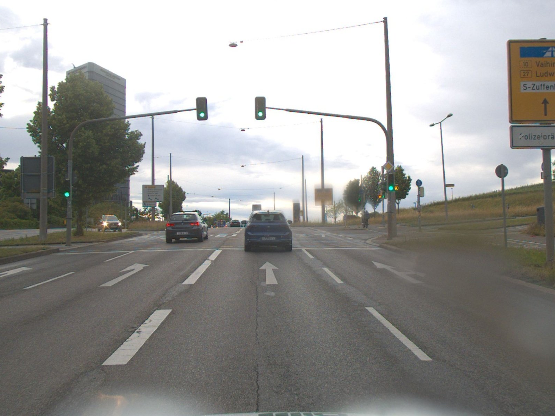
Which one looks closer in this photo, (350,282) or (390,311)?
(390,311)

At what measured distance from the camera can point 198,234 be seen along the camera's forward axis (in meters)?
25.9

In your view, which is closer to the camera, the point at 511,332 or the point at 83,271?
the point at 511,332

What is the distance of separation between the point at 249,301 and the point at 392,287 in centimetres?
324

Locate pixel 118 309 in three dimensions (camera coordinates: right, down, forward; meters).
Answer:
(-2.51, 1.52, 8.82)

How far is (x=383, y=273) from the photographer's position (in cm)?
1335

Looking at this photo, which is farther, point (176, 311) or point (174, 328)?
point (176, 311)

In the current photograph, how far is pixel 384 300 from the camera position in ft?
31.0

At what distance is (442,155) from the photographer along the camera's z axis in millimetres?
46931

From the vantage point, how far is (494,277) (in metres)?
12.0

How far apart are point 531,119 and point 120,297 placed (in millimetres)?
9456

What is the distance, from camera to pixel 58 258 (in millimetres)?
19903

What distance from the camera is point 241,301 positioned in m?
9.31

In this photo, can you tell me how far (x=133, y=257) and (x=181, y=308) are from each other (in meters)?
11.2

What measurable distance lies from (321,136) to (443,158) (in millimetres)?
19025

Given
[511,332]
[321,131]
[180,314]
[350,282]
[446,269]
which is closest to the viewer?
[511,332]

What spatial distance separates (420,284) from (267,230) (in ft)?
28.2

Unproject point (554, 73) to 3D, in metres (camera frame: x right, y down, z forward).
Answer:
(6.18, -2.86, 12.54)

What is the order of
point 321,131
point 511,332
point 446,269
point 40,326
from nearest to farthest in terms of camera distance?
1. point 511,332
2. point 40,326
3. point 446,269
4. point 321,131

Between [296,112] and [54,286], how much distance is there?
57.9 ft

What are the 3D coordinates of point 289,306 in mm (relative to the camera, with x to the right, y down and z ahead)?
(195, 1489, 8898)

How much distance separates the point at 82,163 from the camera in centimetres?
3273

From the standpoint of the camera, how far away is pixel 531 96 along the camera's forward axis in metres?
12.5
